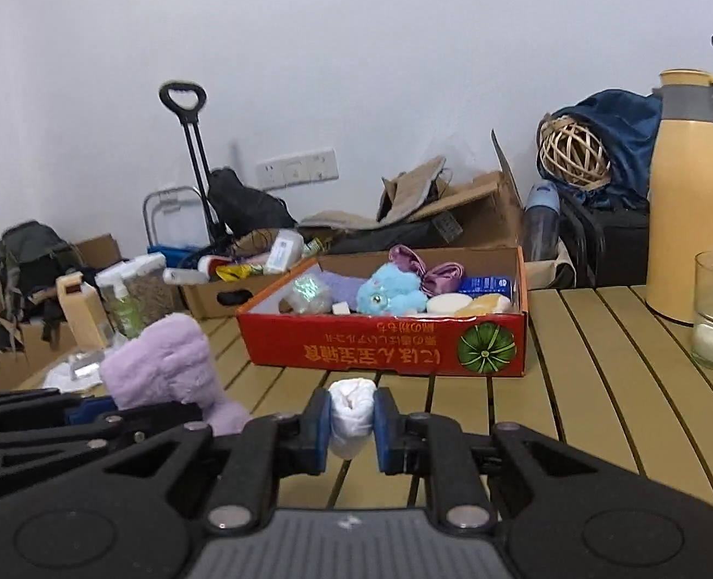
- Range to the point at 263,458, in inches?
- 3.0 inches.
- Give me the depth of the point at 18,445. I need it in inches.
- 3.7 inches.
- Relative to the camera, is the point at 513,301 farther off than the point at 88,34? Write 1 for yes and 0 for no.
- 0
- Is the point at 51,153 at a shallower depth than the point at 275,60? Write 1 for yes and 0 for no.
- 0
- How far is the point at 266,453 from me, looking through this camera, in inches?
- 3.1 inches.
